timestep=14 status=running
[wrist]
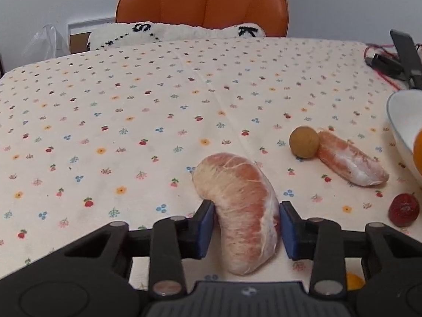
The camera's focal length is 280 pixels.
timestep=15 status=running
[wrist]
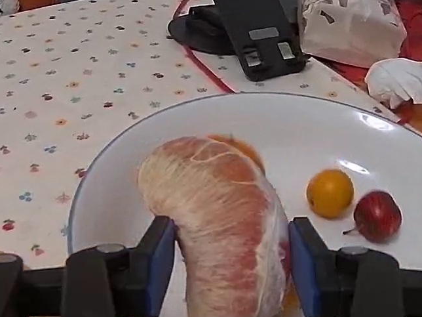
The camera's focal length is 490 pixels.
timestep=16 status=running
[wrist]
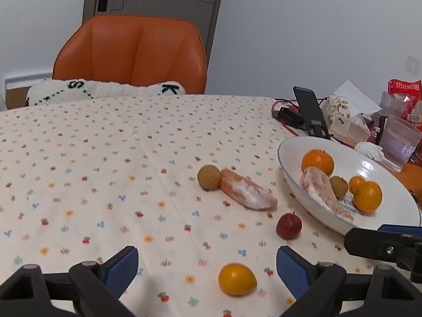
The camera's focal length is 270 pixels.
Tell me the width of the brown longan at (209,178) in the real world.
approx. 2.5 centimetres
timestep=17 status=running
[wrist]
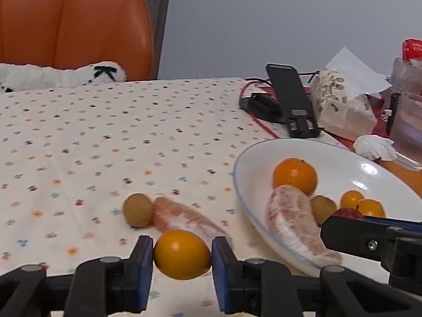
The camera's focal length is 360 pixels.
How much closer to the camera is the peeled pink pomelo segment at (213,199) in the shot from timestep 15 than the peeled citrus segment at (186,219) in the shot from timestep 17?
10.9 centimetres
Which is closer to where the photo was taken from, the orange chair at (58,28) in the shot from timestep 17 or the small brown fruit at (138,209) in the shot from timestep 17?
the small brown fruit
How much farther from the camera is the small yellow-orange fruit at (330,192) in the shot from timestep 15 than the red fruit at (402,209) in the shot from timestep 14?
7.8 centimetres
